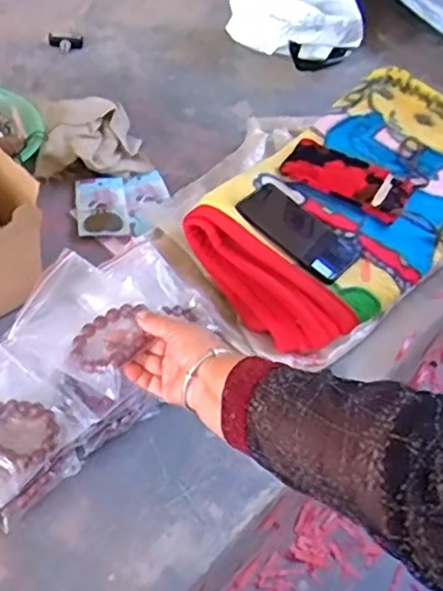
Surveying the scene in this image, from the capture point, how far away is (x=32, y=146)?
0.953 meters

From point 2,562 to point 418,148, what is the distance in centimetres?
82.0

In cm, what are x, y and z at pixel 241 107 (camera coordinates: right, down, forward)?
(3.7, -35.9, 124.4)

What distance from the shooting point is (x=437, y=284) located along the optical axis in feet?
3.240

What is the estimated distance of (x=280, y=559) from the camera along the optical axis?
0.879m

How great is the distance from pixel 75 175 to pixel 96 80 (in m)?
0.308

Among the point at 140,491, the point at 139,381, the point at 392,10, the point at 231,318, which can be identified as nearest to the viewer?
the point at 139,381

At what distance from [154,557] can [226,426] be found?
22.0 centimetres

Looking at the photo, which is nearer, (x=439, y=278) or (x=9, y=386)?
(x=9, y=386)

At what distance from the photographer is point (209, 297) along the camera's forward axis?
0.850 metres

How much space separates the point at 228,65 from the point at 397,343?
734mm

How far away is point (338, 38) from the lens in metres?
1.308

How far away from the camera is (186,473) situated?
29.21 inches

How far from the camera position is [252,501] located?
729 mm

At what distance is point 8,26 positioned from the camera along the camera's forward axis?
1.303m

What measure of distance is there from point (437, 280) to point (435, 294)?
21 millimetres

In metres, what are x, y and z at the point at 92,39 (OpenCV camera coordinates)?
(-0.269, -0.535, 1.330)

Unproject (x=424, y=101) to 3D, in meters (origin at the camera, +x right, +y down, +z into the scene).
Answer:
(0.321, -0.309, 1.062)

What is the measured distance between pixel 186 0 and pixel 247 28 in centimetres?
25.7

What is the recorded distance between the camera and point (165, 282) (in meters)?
0.824

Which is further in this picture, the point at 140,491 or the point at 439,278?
the point at 439,278

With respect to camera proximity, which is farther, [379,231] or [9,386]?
[379,231]

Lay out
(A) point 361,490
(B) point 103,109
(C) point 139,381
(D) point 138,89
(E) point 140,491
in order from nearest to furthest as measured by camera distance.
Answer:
(A) point 361,490 < (C) point 139,381 < (E) point 140,491 < (B) point 103,109 < (D) point 138,89
